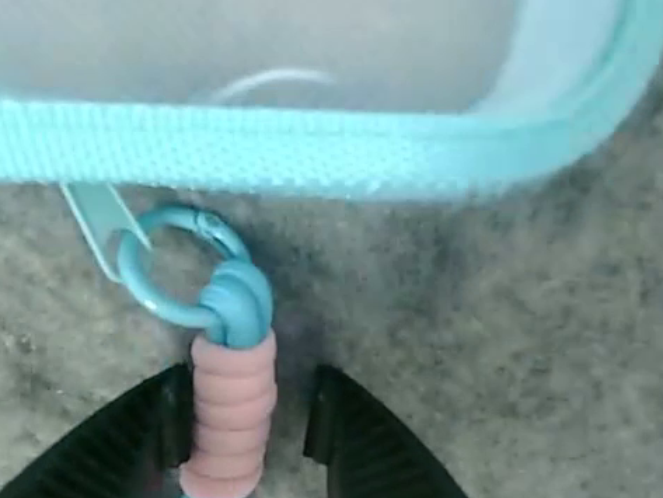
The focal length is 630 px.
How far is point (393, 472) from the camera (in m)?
0.098
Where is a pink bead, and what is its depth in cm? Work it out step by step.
Pixel: (230, 422)
Edges: (194, 413), (271, 419)
Span in pixels = sqrt((271 - 194)^2 + (419 - 413)^2) = 77 px
Actual span: about 1.4 cm
Distance = focal length * actual span / span in pixels = 630 * 1.4 / 77 = 11.5 cm
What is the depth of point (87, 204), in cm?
11.0
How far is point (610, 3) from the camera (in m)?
0.101
